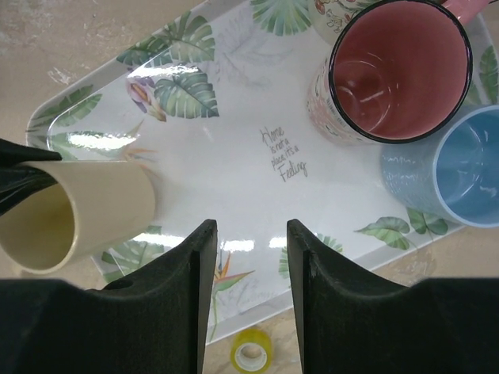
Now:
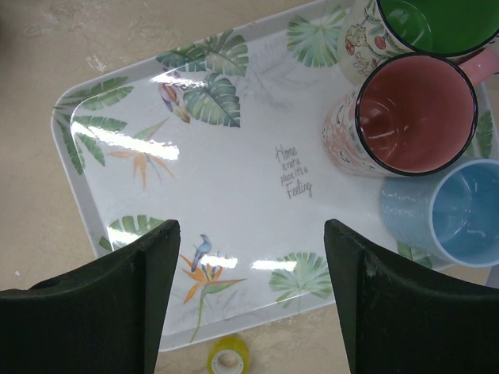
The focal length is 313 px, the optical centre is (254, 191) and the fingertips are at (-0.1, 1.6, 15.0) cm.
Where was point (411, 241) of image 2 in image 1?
[419, 206]
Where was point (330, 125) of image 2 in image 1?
[312, 98]
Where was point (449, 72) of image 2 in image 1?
[431, 14]
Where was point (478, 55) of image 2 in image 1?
out of view
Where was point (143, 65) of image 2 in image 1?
[106, 69]
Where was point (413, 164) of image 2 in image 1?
[407, 126]
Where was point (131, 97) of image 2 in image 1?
[102, 104]
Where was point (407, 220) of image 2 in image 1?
[411, 186]
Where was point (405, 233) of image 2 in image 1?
[412, 199]
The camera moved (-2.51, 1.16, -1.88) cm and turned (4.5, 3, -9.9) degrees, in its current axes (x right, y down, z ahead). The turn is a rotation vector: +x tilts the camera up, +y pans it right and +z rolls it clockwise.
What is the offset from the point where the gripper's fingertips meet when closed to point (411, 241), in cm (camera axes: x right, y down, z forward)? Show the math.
In image 1: (419, 206)
Lens distortion: small
With the camera's turn undone = (419, 206) rotated by (-4.5, -3, 9.9) degrees = (393, 256)
Parallax in x = 393 - 411 = -18 px
Pixels from centre = 393 - 254 = 139 px
Depth = (focal length * move right - pixels from centre * move ahead) / parallax = (313 * (-2.51) - 139 * (-1.88)) / (-18) = (-785.63 - (-261.32)) / (-18) = -524.31 / (-18) = 29.1 cm
Right of the camera ~ 14.8 cm
Down from the camera ~ 4.6 cm
From the fingertips = (right, down, depth) - fingertips = (14.8, 4.6, 29.1) - (-0.1, 1.6, 15.0) = (14.9, 3.0, 14.1) cm
If I closed now, would that point be between the fingertips? no
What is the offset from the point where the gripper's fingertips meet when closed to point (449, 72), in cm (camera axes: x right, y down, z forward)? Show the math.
In image 1: (431, 14)
Lens distortion: small
With the camera's turn undone = (431, 14) rotated by (-4.5, -3, 9.9) degrees = (428, 79)
Parallax in x = 428 - 449 = -21 px
Pixels from centre = 428 - 254 = 174 px
Depth = (focal length * move right - pixels from centre * move ahead) / parallax = (313 * (-2.51) - 174 * (-1.88)) / (-21) = (-785.63 - (-327.12)) / (-21) = -458.51 / (-21) = 21.8 cm
Right of the camera ~ 13.8 cm
Down from the camera ~ -8.5 cm
From the fingertips = (right, down, depth) - fingertips = (13.8, -8.5, 21.8) - (-0.1, 1.6, 15.0) = (13.9, -10.1, 6.8) cm
If I closed now, would that point be between the fingertips? no
